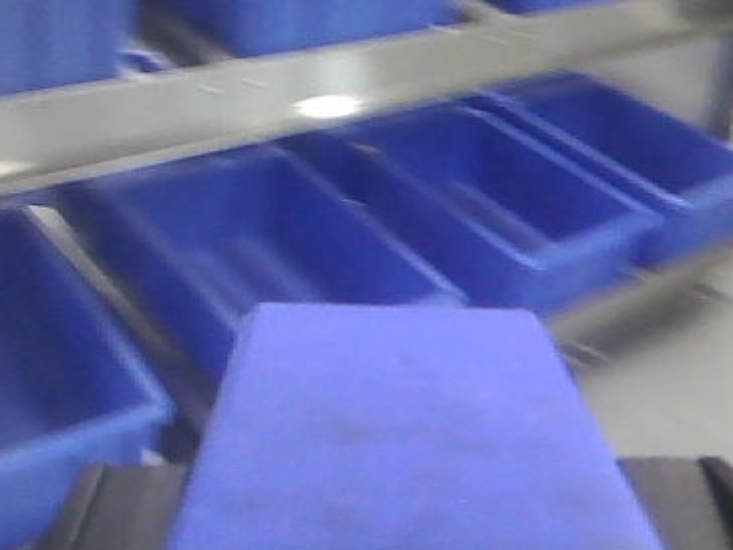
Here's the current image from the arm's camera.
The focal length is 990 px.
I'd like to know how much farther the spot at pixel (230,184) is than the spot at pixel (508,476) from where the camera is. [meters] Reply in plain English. Close to 1.63 m.
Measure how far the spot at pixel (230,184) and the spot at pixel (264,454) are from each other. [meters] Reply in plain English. That's roughly 1.65 m.
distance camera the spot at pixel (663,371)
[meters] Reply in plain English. The spot at pixel (663,371) sits about 2.07 m away.
